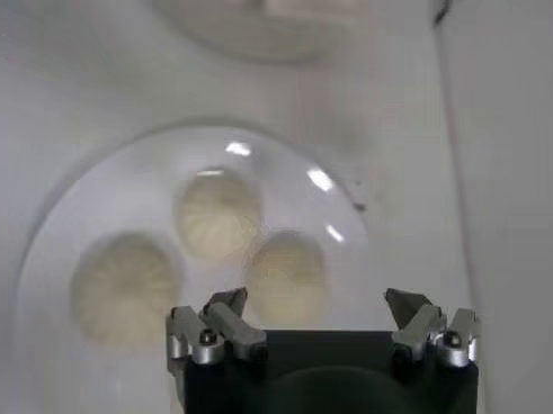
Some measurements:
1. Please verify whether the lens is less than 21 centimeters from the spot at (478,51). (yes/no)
no
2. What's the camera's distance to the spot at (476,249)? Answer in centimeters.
~44.6 centimeters
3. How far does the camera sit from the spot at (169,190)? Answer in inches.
~13.5 inches
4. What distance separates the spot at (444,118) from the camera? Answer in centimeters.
~46.9 centimeters
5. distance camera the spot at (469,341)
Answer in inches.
~5.8 inches
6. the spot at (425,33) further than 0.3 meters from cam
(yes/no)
yes
